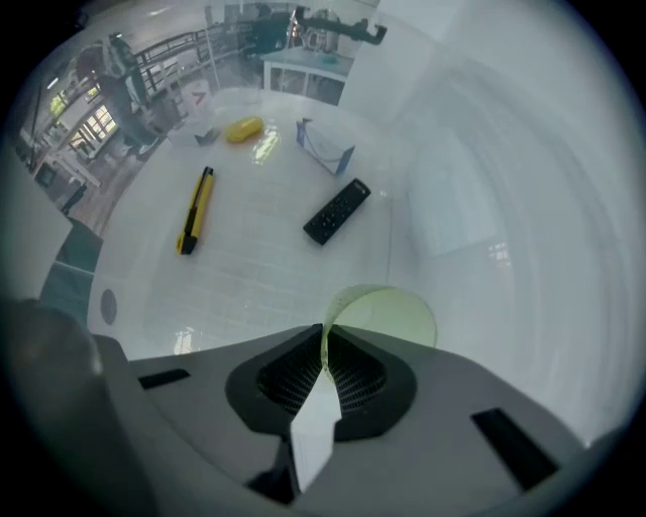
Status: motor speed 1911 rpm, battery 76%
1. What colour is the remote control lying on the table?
The remote control is black.
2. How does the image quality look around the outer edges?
Dark, curved and distorted.
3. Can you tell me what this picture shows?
A wide-angle view from a gripper shows a white table with a remote, a utility knife, a small yellow object and a folded card, with a pale green see-through cup at the gripper and a room with people in the background.
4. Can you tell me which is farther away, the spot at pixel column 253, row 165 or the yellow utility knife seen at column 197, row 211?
the spot at pixel column 253, row 165
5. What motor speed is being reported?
The reported motor speed is 1911 rpm.
